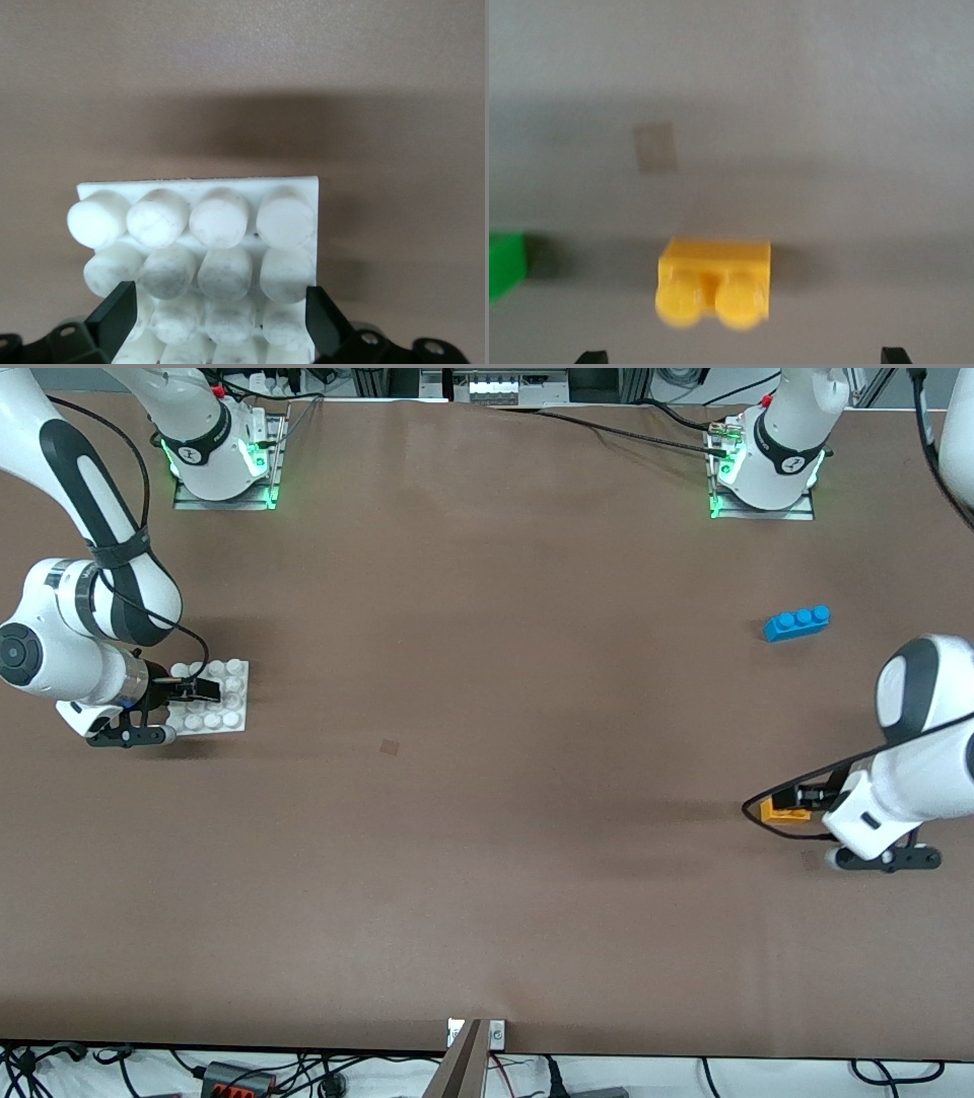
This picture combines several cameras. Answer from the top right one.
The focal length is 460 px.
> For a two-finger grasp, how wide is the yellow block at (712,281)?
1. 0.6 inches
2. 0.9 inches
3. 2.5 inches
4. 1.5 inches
3
